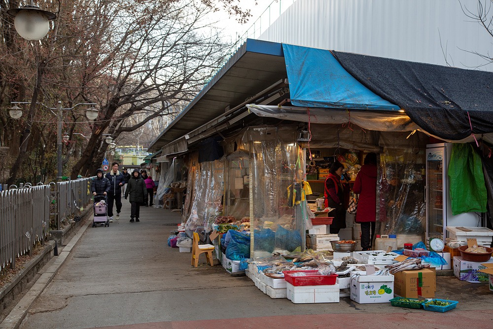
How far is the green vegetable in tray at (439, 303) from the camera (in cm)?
575.4
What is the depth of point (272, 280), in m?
6.266
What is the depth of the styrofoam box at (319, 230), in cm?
831.2
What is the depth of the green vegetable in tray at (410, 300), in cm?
586.3
